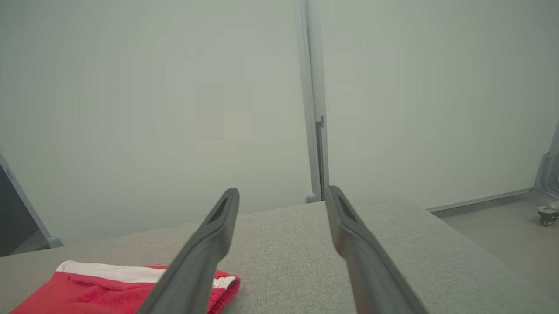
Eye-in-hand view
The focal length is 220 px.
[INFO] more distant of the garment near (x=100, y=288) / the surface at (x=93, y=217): The surface at (x=93, y=217).
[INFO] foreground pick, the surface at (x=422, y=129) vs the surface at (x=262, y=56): The surface at (x=262, y=56).
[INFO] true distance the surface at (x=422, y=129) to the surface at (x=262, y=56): 22.5 inches.
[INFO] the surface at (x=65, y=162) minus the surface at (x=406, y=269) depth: 14.1 inches.
